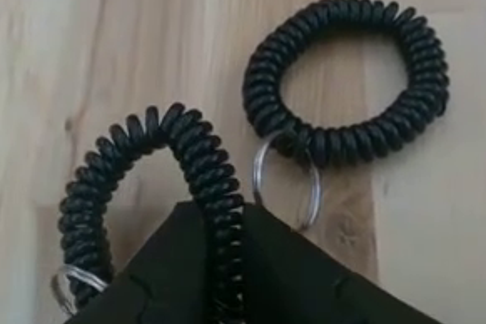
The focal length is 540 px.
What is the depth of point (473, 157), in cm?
12.8
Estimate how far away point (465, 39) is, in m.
0.142
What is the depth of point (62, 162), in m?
0.145
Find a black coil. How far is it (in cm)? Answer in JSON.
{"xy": [346, 146], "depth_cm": 12.8}
